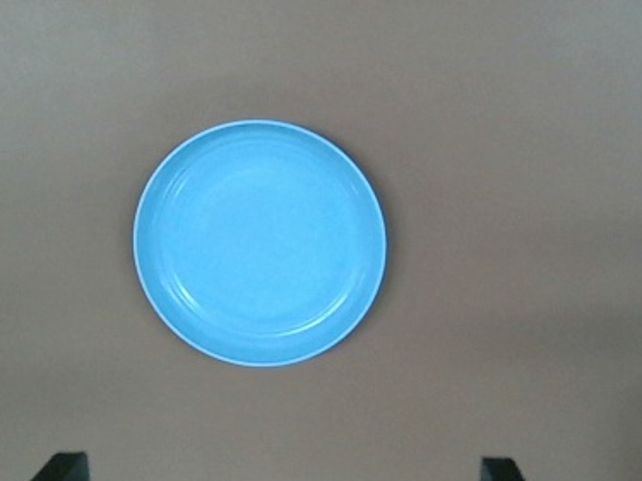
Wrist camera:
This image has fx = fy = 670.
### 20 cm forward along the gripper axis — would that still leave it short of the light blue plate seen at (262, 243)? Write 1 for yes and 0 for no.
1

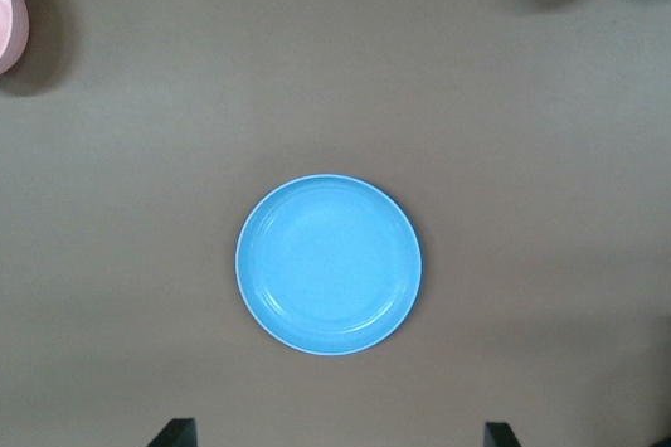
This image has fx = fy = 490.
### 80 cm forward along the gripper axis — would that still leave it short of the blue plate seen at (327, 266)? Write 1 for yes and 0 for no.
0

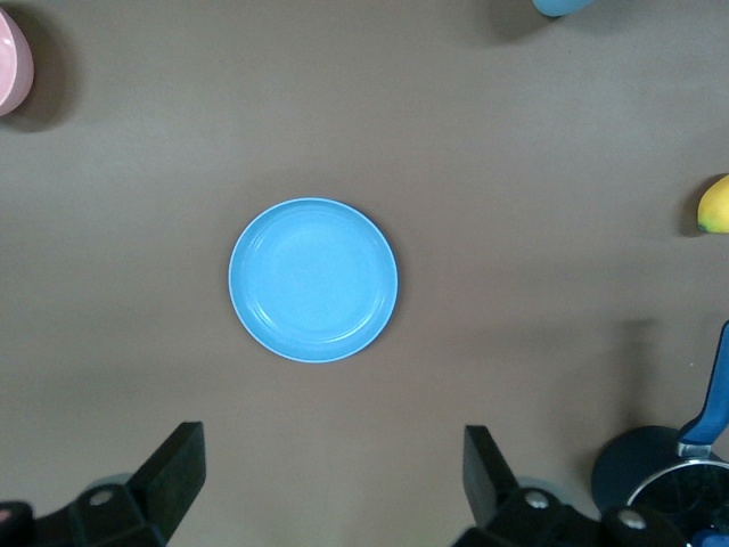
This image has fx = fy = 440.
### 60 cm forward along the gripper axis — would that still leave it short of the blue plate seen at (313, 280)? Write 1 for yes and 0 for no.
0

